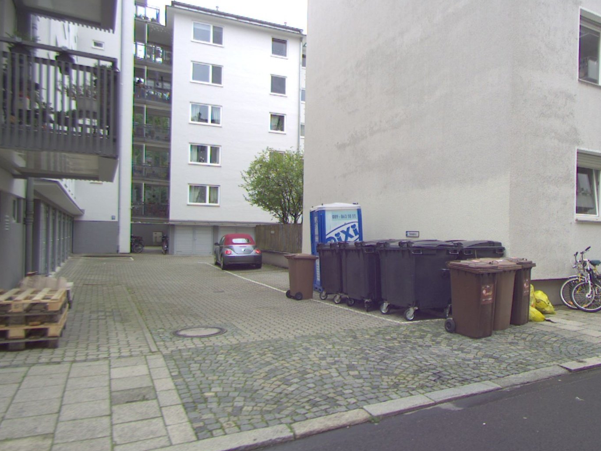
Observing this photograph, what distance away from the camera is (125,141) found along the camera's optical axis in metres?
30.2

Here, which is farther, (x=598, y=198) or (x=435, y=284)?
(x=598, y=198)

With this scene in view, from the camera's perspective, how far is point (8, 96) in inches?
239

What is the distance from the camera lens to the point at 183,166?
103 ft

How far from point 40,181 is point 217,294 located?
14.5 feet

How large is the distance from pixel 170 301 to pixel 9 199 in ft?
11.4

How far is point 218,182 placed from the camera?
32.2 metres

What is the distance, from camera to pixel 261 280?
548 inches

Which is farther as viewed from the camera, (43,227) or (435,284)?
(43,227)

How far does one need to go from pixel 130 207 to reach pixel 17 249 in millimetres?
28285

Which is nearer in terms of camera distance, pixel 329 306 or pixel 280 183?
pixel 329 306

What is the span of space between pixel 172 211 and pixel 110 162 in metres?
25.9

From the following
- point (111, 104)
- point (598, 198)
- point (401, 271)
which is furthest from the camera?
point (598, 198)

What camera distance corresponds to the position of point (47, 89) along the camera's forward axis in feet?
17.4

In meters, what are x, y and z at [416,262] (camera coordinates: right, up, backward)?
(1.96, -0.60, -7.08)

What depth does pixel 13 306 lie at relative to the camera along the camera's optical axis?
533cm

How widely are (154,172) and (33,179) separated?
28.3m

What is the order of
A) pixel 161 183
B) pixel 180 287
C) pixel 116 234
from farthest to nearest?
pixel 161 183 → pixel 116 234 → pixel 180 287

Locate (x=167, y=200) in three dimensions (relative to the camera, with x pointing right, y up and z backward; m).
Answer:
(-9.91, 1.83, -33.94)

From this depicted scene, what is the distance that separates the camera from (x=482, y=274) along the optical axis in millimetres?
5974

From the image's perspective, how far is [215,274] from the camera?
53.9 feet

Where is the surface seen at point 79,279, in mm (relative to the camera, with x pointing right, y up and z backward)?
(-6496, -1567, -13683)

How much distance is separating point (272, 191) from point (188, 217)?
12.0m
